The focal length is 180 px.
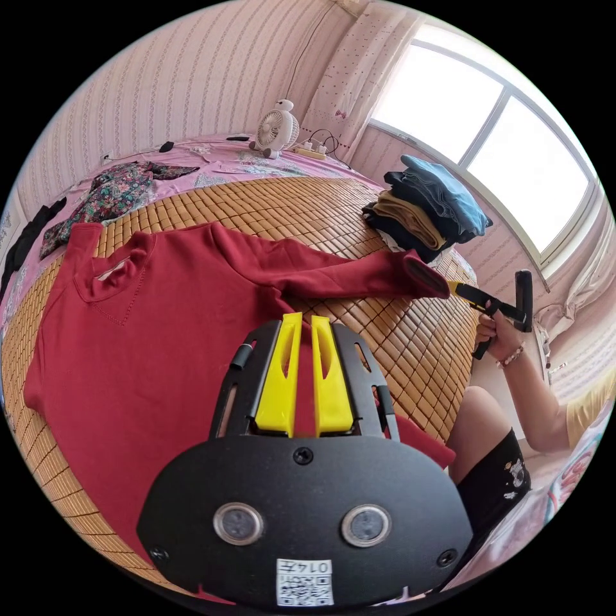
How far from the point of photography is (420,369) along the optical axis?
1.004ft

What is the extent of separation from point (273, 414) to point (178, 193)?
2.096 ft

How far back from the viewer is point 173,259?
260 mm

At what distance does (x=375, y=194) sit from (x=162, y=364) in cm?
106.3

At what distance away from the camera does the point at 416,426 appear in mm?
228

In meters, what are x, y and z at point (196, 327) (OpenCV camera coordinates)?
(-0.161, 0.019, 0.222)

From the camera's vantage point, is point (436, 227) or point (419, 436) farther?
point (436, 227)

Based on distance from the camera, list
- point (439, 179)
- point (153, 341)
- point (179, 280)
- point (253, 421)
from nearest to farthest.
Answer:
1. point (253, 421)
2. point (153, 341)
3. point (179, 280)
4. point (439, 179)

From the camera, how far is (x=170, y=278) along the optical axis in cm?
24.2

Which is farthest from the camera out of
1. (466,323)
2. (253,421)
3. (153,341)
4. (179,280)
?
(466,323)

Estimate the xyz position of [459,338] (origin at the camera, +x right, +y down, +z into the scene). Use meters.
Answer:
(0.411, 0.069, 0.401)

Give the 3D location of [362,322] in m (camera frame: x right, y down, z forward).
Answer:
(0.093, 0.016, 0.318)

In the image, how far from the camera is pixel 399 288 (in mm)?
370

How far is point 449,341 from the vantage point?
1.252 ft

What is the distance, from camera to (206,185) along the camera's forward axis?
43.3 cm

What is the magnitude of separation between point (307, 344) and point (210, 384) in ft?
0.46

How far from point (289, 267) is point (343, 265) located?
0.10m

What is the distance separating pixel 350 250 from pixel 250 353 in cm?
40.9

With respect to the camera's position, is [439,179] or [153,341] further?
[439,179]

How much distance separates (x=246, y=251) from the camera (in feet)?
1.03

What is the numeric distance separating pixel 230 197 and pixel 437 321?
660mm

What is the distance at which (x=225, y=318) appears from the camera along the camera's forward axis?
0.798 feet
